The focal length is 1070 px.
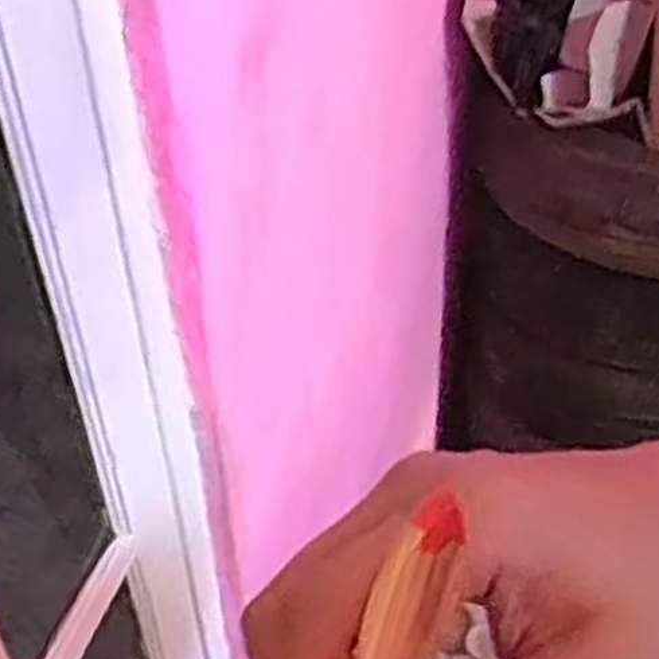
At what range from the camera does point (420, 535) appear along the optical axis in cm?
21.6

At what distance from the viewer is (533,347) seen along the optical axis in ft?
5.34

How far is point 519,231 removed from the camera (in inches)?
61.01

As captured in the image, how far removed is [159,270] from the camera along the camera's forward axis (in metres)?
0.68

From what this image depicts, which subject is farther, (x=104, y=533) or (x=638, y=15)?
(x=638, y=15)

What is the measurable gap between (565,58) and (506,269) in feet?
1.05

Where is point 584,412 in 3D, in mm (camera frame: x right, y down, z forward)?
(412, 133, 1690)

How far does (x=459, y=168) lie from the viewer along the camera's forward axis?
1504mm

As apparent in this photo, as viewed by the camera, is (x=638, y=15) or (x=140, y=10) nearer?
(x=140, y=10)

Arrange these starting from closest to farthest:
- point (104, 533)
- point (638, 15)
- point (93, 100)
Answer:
point (93, 100), point (104, 533), point (638, 15)

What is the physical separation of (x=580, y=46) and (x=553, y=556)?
1258 mm

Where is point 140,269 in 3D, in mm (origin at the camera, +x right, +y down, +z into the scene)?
(-114, -36, 669)

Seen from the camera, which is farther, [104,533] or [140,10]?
[104,533]

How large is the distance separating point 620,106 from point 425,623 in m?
1.32

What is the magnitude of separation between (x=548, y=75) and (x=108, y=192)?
0.95m

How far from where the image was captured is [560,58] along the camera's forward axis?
141.0cm

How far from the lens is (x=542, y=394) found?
65.39 inches

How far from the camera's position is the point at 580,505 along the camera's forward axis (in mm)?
249

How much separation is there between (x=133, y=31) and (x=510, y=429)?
3.999 ft

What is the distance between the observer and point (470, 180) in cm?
151.1

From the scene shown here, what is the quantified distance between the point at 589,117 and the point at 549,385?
43.0 centimetres

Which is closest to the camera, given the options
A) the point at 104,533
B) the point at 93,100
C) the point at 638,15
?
the point at 93,100

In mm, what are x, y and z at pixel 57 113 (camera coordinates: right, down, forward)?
(-136, -108, 562)
